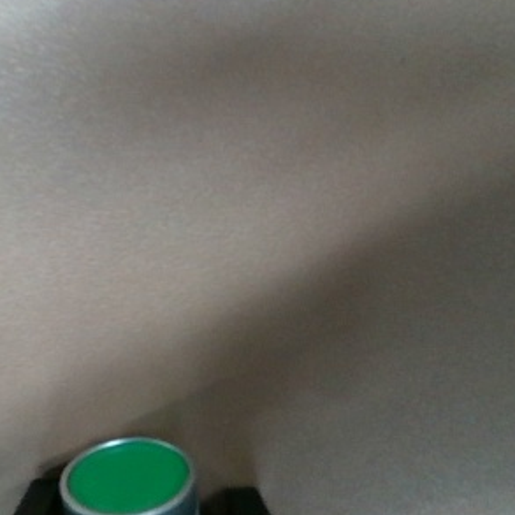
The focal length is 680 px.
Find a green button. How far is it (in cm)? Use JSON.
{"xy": [130, 475], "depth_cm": 13.9}
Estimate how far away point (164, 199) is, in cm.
13.1
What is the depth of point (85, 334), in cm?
14.2
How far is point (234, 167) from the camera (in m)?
0.13
